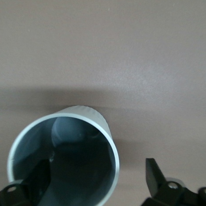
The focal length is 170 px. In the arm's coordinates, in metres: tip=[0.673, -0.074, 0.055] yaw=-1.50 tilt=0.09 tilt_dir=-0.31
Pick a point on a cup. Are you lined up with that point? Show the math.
Cup: at (63, 159)
Spot straight below the gripper: (98, 148)
Gap right in the picture: about -0.041 m
Gap up in the picture: about -0.010 m
Picture right, in the arm's axes = (cos(yaw), sin(yaw)) = (cos(-1.50), sin(-1.50)) = (0.071, -0.997)
Picture up, in the arm's axes = (-sin(yaw), cos(yaw)) = (0.997, 0.071)
Move = gap right * picture right + gap up * picture up = -0.041 * (0.071, -0.997) + (-0.010) * (0.997, 0.071) = (-0.013, 0.040) m
Goal = tip + move = (0.673, -0.074) + (-0.013, 0.040) = (0.660, -0.034) m
Length of the move = sqrt((-0.013)^2 + 0.040^2) = 0.042 m
Lined up (within 0.02 m)? 0.042 >= 0.02, so no
